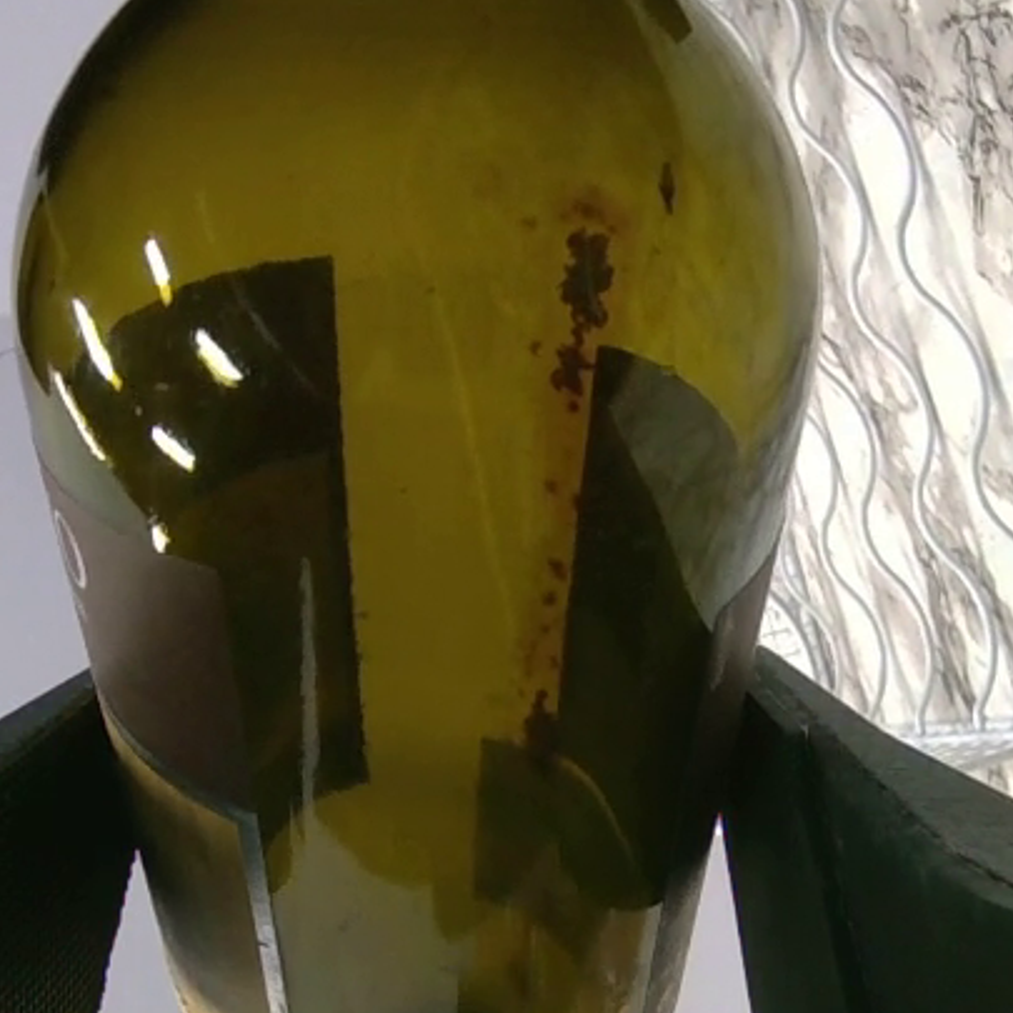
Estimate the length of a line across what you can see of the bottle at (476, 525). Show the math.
Real size ≈ 6.3 cm
Opposite edges: (58, 525), (779, 525)
Size in the image = 779 - 58 = 721 px
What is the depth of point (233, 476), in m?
0.080
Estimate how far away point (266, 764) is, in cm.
9.3
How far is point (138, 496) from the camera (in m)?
0.083
